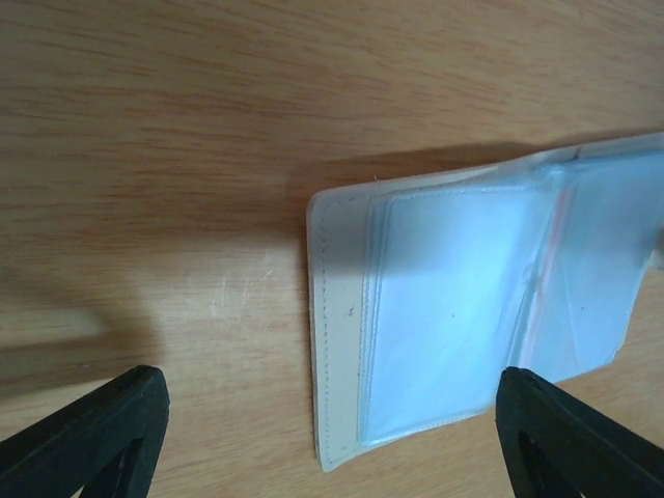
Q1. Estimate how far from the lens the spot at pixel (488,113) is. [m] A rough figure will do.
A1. Close to 0.12 meters.

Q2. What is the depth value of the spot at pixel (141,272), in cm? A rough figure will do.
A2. Close to 9 centimeters.

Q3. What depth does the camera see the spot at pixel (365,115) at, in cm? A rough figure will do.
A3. It's roughly 10 centimeters from the lens.

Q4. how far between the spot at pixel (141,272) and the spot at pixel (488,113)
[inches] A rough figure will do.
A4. Roughly 4 inches in a straight line.

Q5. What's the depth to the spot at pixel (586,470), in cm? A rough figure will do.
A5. Approximately 7 centimeters.

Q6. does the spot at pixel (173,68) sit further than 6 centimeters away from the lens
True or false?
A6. true

